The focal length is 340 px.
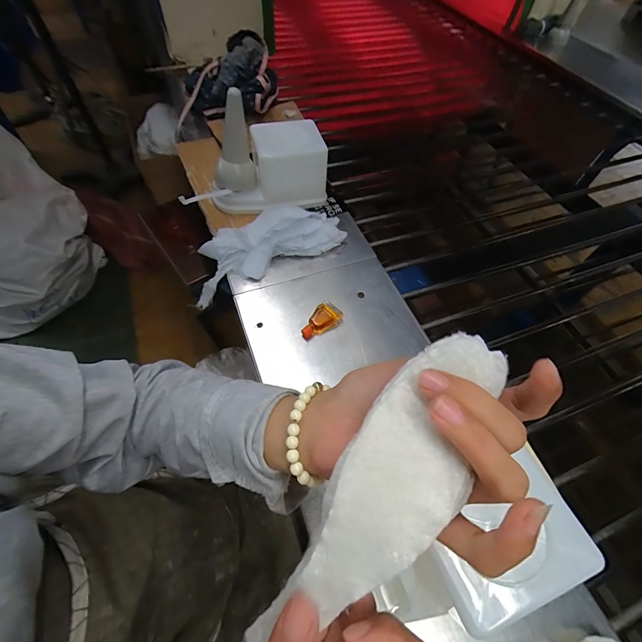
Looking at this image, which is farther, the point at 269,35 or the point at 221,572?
the point at 269,35

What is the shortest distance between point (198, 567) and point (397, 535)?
37.1 cm

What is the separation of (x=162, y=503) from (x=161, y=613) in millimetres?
105

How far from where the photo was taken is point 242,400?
245 mm

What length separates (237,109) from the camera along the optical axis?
50.7 cm

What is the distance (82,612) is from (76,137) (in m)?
2.144

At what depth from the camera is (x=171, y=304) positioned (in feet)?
4.455

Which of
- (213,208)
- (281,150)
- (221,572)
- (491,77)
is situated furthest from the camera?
(491,77)

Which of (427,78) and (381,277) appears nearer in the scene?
(381,277)

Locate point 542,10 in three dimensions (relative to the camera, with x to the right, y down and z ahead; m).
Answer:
(0.726, -1.020, 1.105)

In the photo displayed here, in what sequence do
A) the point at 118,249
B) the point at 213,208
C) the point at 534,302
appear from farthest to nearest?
the point at 118,249
the point at 534,302
the point at 213,208

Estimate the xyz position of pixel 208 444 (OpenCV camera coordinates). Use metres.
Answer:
(-0.083, 0.091, 0.247)

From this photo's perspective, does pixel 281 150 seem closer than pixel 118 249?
Yes

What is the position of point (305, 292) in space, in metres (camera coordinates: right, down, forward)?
(-0.023, -0.043, 0.505)

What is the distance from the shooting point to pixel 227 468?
0.256 metres

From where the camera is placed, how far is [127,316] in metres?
1.431

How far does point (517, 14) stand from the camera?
1.108m

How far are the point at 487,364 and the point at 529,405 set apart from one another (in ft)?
0.113

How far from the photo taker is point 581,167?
1.029m

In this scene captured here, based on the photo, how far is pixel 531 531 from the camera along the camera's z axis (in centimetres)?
12.0

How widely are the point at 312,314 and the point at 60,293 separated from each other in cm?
117.0

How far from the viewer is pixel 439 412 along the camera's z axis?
5.76 inches

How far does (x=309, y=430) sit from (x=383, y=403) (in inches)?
2.39
